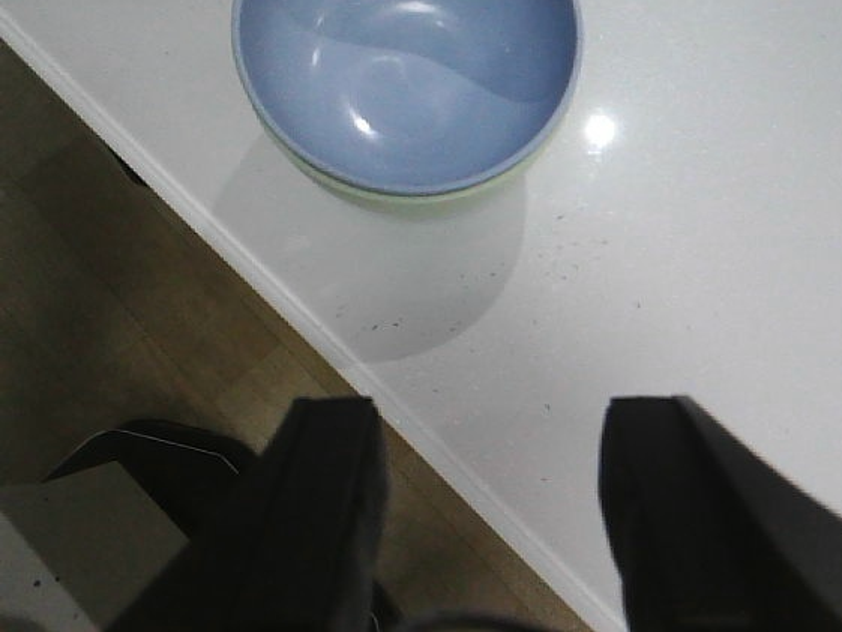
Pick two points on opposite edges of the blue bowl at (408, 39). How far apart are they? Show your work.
Real size ≈ 13.3 cm
Opposite edges: (234, 54), (578, 54)
Size in pixels = 578 - 234 = 344 px
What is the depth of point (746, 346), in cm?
32.6
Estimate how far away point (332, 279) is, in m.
0.328
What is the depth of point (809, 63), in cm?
38.4
